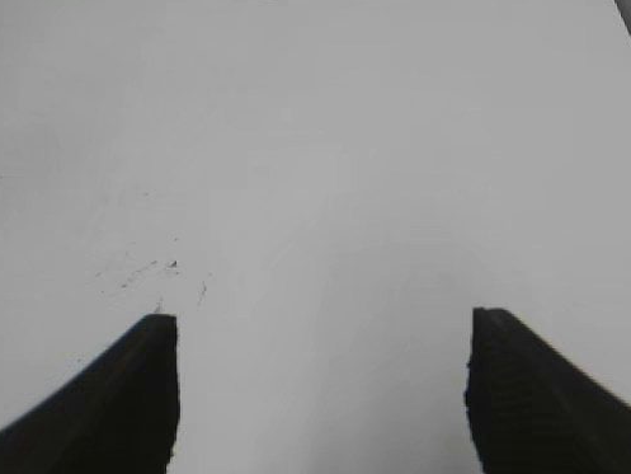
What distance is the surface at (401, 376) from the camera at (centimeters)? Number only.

36.0

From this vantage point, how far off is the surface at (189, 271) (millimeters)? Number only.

407

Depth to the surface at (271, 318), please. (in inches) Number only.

15.2

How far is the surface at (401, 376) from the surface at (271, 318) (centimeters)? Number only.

8.7

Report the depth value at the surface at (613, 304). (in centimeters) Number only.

38.2

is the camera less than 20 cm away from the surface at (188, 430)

Nope

